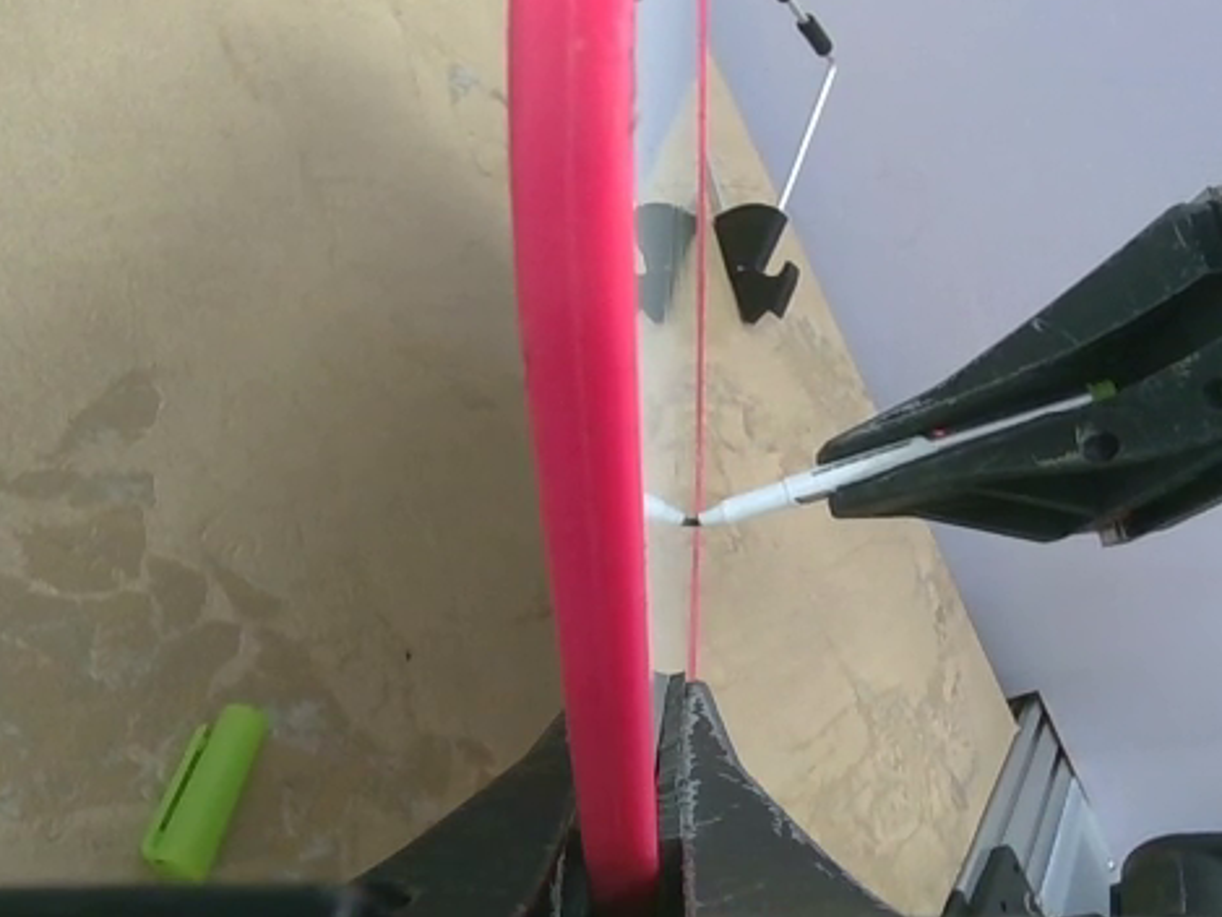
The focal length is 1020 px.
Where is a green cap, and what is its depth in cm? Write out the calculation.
Position in the image: (183, 837)
Endpoints: (173, 776), (235, 803)
Size in the image = sqrt((235 - 173)**2 + (803 - 776)**2) = 68 px
Actual size ~ 1.5 cm
Distance from the camera = focal length * actual size / size in the image = 1020 * 1.5 / 68 = 22.5 cm
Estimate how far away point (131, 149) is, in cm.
27.9
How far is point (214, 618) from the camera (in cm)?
25.0
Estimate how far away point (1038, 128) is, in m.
0.668
